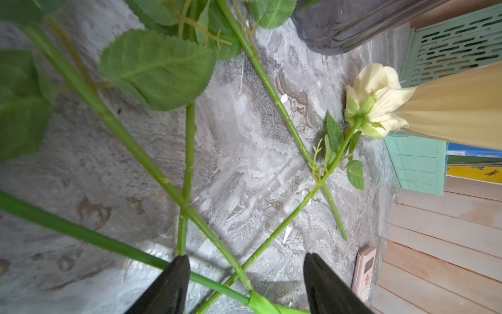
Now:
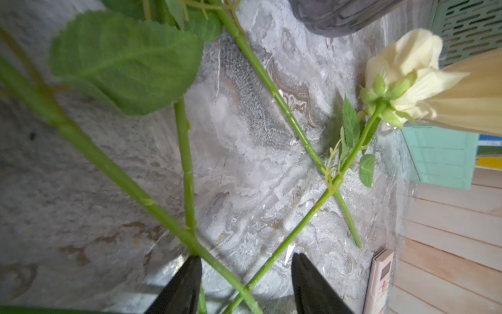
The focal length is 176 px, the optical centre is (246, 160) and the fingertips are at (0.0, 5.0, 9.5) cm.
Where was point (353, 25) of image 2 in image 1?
[344, 47]
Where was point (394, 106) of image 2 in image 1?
[369, 119]
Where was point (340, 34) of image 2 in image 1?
[333, 53]
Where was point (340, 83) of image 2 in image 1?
[332, 93]
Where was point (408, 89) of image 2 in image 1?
[374, 104]
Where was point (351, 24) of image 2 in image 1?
[343, 46]
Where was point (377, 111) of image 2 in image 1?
[356, 124]
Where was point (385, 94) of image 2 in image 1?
[359, 111]
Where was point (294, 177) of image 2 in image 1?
[293, 167]
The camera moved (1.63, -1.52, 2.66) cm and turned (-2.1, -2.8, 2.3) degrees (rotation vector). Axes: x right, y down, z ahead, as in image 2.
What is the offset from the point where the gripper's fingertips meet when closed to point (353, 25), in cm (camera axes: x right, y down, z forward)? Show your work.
Same point in image 1: (344, 47)
Lens distortion: small
With the camera's turn undone = (344, 47) rotated by (2.1, 2.8, -2.3) degrees = (353, 30)
Shift in y = 30 − 25 = 5 px, too small to triangulate
Depth by eye ≈ 12.7 cm
Right of the camera ≈ 7.7 cm
Down from the camera ≈ -9.1 cm
From the fingertips = (right, down, depth) − fingertips = (7.7, -9.1, 12.7) − (0.0, 5.0, 9.5) = (7.7, -14.1, 3.2) cm
Between the fingers? no
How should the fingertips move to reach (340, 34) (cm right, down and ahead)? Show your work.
Same point in image 1: (333, 53)
Lens distortion: small
With the camera's turn undone = (333, 53) rotated by (2.1, 2.8, -2.3) degrees = (341, 37)
Shift in y = 37 − 34 = 3 px, too small to triangulate
Depth by eye ≈ 13.5 cm
Right of the camera ≈ 7.2 cm
Down from the camera ≈ -9.0 cm
From the fingertips = (right, down, depth) − fingertips = (7.2, -9.0, 13.5) − (0.0, 5.0, 9.5) = (7.2, -14.0, 4.0) cm
Between the fingers? no
